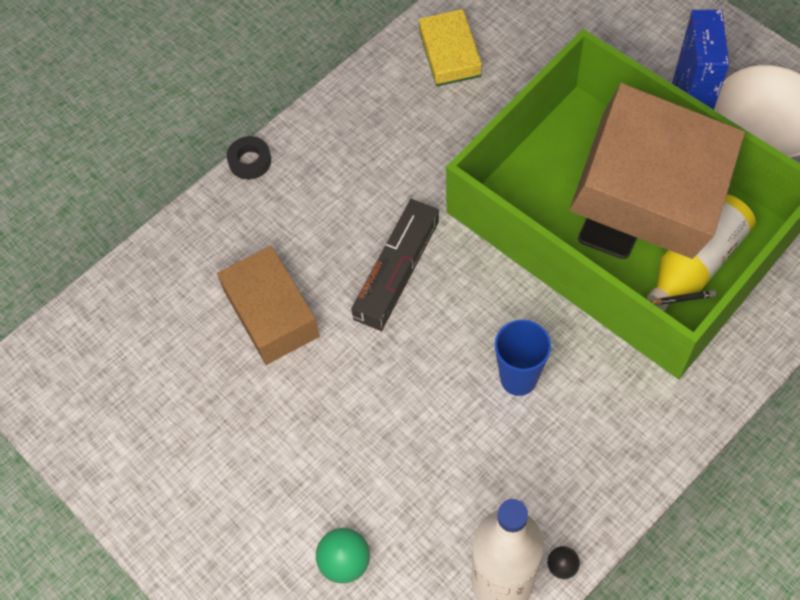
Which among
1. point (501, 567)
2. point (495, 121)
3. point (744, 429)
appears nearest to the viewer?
point (501, 567)

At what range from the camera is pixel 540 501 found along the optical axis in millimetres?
1466

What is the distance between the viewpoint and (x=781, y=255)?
1602 millimetres

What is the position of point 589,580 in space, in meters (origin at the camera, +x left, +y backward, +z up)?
(-0.231, -1.419, -0.342)

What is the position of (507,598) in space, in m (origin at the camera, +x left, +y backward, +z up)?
(-0.123, -1.330, -0.341)

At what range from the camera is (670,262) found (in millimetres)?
1538

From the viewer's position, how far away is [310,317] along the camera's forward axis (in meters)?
1.528

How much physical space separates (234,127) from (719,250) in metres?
1.260

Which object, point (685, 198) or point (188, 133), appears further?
point (188, 133)

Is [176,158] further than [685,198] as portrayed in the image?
Yes

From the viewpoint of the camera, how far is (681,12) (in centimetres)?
179.9

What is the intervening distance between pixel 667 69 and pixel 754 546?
2.821 ft

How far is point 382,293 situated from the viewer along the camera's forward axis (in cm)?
156.3

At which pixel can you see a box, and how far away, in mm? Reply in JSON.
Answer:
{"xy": [703, 57], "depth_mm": 1532}

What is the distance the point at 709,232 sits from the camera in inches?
57.35

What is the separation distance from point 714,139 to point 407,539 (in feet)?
2.121

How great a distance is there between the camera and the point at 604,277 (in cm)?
146.7

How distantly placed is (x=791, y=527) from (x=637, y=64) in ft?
3.034
